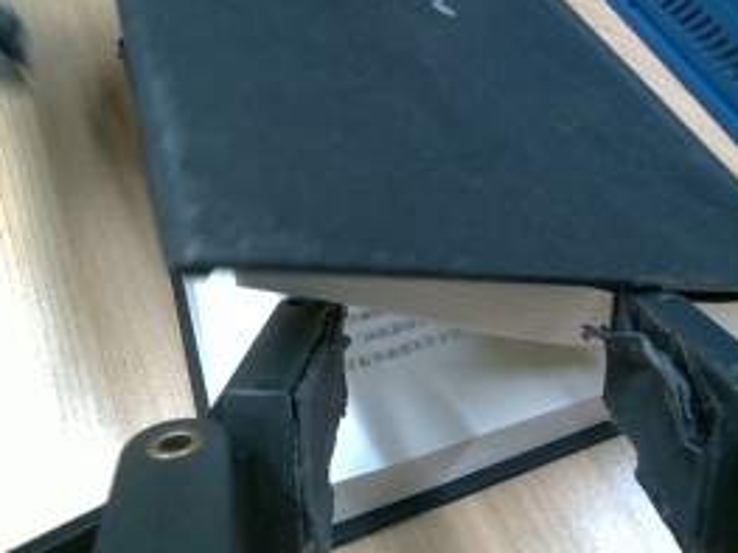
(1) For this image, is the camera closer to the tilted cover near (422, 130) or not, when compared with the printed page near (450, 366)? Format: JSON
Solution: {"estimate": true}
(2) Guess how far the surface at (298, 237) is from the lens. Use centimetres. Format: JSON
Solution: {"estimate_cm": 7.0}
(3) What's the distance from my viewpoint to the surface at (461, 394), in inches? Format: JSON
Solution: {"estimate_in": 5.4}
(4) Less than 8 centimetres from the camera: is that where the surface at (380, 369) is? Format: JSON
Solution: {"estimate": false}
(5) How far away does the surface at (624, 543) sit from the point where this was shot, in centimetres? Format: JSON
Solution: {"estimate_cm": 13.7}
